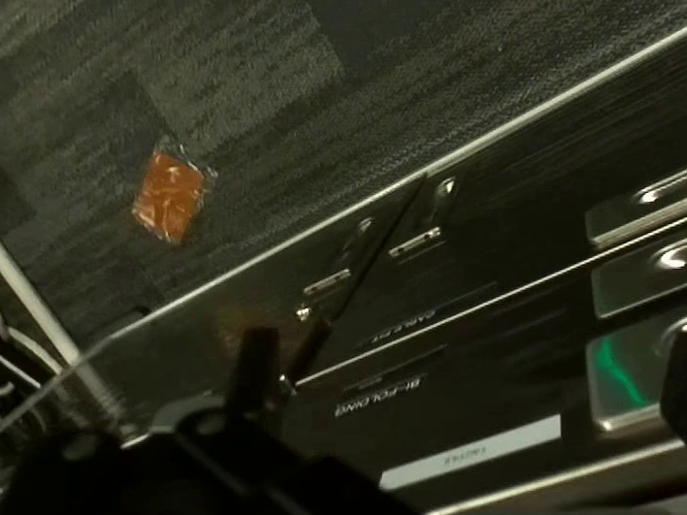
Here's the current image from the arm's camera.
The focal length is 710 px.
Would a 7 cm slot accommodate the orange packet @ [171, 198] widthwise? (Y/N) N
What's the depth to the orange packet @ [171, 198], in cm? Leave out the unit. 117.9
